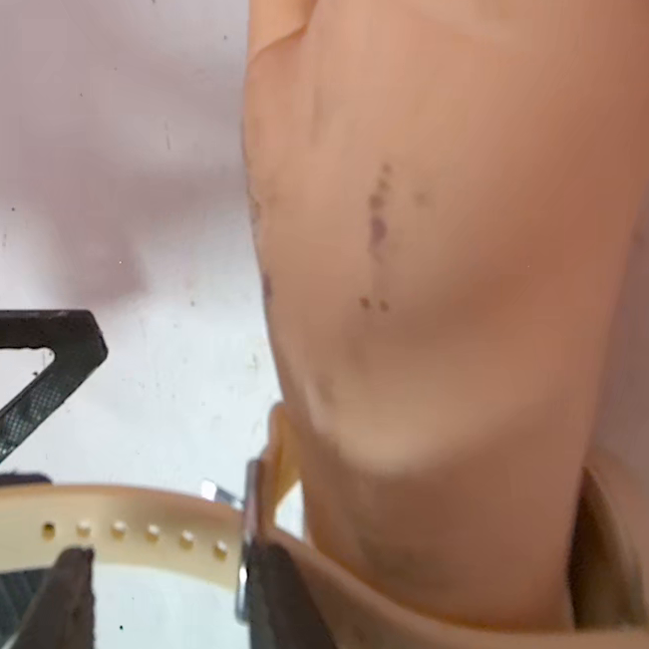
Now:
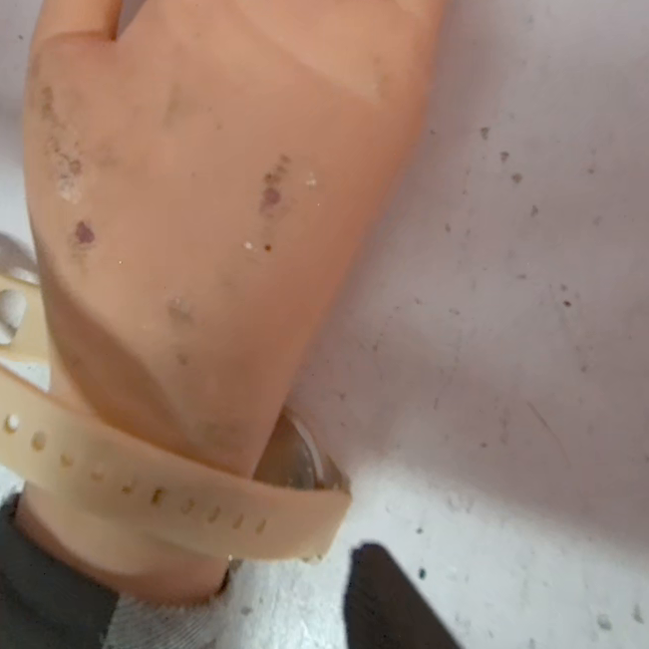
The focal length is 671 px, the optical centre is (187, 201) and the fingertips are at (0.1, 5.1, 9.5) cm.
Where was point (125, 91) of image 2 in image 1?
[288, 106]
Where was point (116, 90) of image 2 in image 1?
[282, 107]
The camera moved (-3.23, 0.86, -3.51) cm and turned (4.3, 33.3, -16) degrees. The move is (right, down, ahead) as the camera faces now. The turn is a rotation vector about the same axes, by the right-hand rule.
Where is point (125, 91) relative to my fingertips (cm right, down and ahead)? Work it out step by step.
Match in image 1: (288, 106)
Lens distortion: small
Corrected for the turn = (288, 106) rotated by (-4.3, -33.3, 16) degrees = (-98, 128)
Shift in x = -98 - 125 = -223 px
Pixels from centre = -98 - 187 = -285 px
Depth = (focal length × move right - pixels from centre × move ahead) / shift = (671 × (-3.23) - (-285) × (-3.51)) / (-223) = (-2167.33 - 1000.35) / (-223) = -3167.68 / (-223) = 14.2 cm
Right of the camera = (x - centre x) × depth / focal length = (125 - 187) × 14.2 / 671 = -1.3 cm
Down from the camera = (y - centre y) × depth / focal length = (91 - 201) × 14.2 / 671 = -2.3 cm
Offset = (right, down, depth) - fingertips = (-1.3, -2.3, 14.2) - (0.1, 5.1, 9.5) = (-1.4, -7.4, 4.7) cm
Between the fingers? no
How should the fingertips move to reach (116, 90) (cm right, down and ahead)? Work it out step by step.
Match in image 1: (282, 107)
Lens distortion: small
Corrected for the turn = (282, 107) rotated by (-4.3, -33.3, 16) degrees = (-105, 127)
Shift in x = -105 - 116 = -221 px
Pixels from centre = -105 - 187 = -292 px
Depth = (focal length × move right - pixels from centre × move ahead) / shift = (671 × (-3.23) - (-292) × (-3.51)) / (-221) = (-2167.33 - 1024.92) / (-221) = -3192.25 / (-221) = 14.4 cm
Right of the camera ≈ -1.5 cm
Down from the camera ≈ -2.2 cm
Offset = (right, down, depth) - fingertips = (-1.5, -2.2, 14.4) - (0.1, 5.1, 9.5) = (-1.6, -7.3, 4.9) cm
Between the fingers? no
